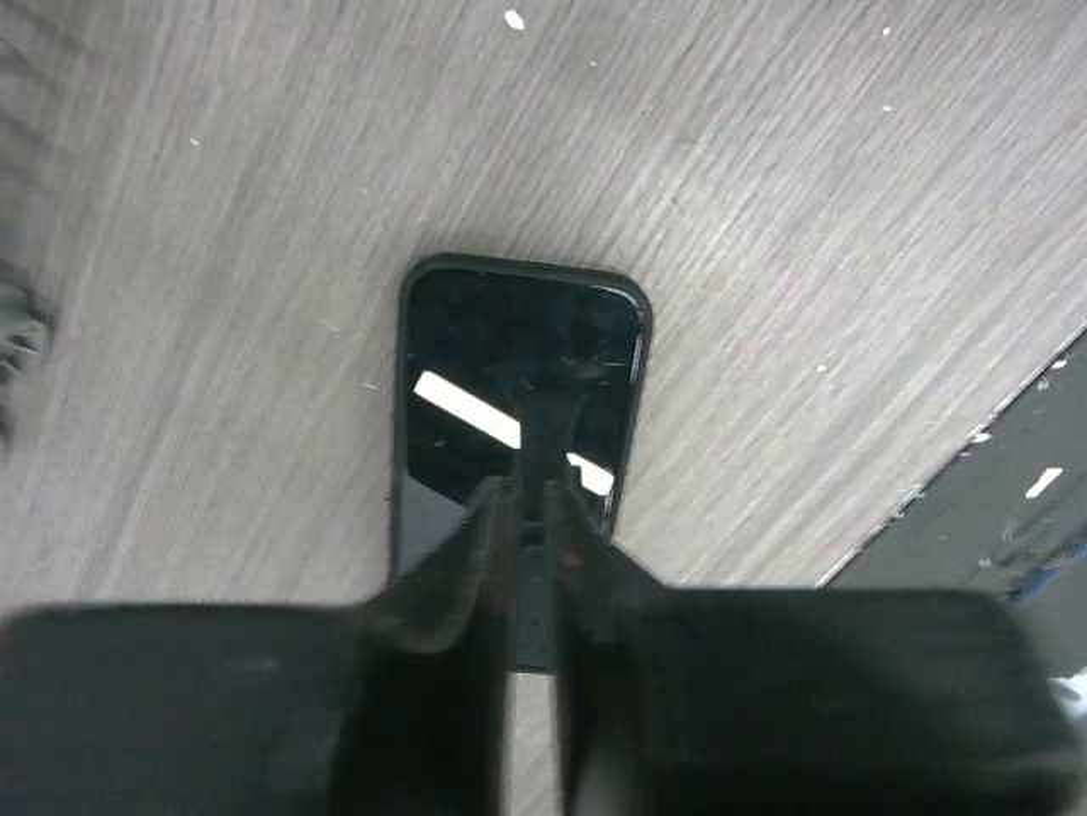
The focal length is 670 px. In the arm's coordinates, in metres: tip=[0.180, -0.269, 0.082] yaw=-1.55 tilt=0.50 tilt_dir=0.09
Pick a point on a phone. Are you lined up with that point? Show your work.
Phone: pixel (493, 327)
Where the gripper would land: (539, 401)
Error right in the picture ≈ -0.014 m
Error up in the picture ≈ 0.023 m
Picture right, in the arm's axes = (cos(yaw), sin(yaw)) = (cos(-1.55), sin(-1.55)) = (0.021, -1.000)
Picture up, in the arm's axes = (-sin(yaw), cos(yaw)) = (1.000, 0.021)
Move = error right × picture right + error up × picture up = -0.014 × (0.021, -1.000) + 0.023 × (1.000, 0.021) = (0.023, 0.014) m
New position = tip + move = (0.180, -0.269) + (0.023, 0.014) = (0.203, -0.255) m
Length of the move = √(0.023² + 0.014²) = 0.027 m
Lined up (within 0.02 m)? 0.027 ≥ 0.02, so no
